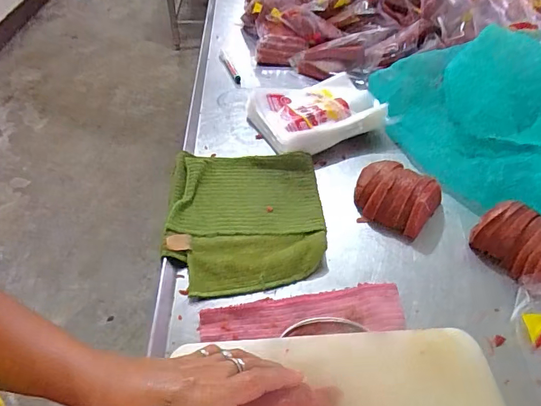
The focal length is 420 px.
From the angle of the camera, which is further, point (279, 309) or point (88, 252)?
point (88, 252)

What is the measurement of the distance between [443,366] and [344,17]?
0.791m

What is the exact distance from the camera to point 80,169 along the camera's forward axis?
1942 millimetres

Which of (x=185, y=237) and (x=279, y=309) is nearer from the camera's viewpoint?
(x=279, y=309)

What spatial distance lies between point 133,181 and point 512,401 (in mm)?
1680

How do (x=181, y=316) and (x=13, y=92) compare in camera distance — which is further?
(x=13, y=92)

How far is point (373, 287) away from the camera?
0.465 metres

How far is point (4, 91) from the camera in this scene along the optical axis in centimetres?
226.2

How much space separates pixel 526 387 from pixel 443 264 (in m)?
0.153

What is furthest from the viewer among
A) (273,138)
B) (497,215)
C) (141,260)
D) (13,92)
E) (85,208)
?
(13,92)

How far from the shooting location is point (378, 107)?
665mm

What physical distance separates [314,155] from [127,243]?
1.100 meters

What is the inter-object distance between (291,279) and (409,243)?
16.3 cm

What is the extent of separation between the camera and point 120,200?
5.707ft

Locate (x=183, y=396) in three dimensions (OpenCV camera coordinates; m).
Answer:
(-0.060, 0.134, 0.288)

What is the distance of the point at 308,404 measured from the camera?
1.073 ft

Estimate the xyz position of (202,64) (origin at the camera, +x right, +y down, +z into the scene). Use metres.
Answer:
(-0.157, -0.320, 0.958)

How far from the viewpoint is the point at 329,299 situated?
1.511 feet

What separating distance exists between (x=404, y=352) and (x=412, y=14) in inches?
29.26

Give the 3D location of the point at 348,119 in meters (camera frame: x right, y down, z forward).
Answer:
(0.122, -0.131, 0.657)

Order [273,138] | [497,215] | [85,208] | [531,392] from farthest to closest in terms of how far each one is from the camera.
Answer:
[85,208] → [273,138] → [497,215] → [531,392]

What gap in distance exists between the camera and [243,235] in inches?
20.63

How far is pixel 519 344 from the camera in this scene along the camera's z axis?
432mm
